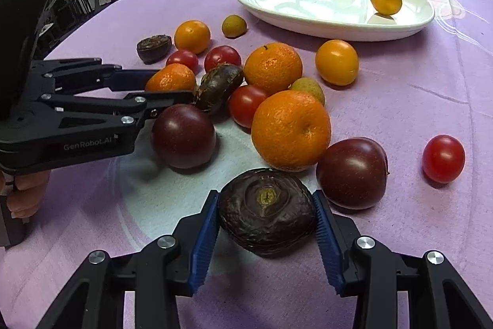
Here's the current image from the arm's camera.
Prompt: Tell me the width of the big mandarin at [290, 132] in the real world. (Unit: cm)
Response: 4.3 centimetres

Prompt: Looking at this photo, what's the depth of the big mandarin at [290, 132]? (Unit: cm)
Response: 12.2 centimetres

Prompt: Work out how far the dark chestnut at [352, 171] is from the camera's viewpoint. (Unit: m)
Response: 0.107 metres

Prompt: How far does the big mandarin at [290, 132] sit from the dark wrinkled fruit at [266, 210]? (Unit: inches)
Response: 1.6 inches

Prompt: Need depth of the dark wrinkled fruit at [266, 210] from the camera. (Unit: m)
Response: 0.103 metres

